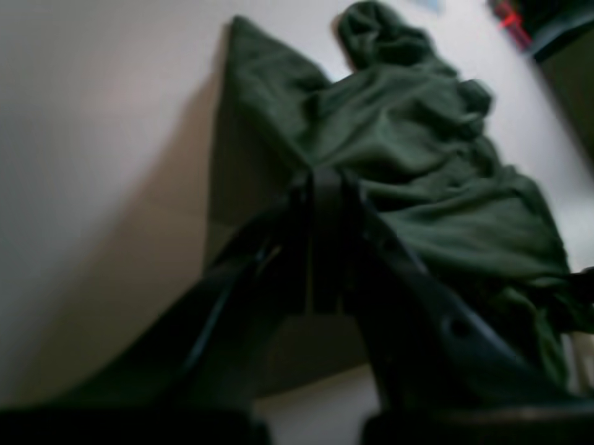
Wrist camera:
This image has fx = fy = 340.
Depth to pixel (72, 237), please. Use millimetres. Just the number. 141
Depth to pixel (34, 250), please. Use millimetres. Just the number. 133
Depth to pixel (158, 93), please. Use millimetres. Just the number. 189
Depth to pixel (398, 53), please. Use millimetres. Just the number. 340
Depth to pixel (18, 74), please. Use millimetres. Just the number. 155
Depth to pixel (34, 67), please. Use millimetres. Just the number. 160
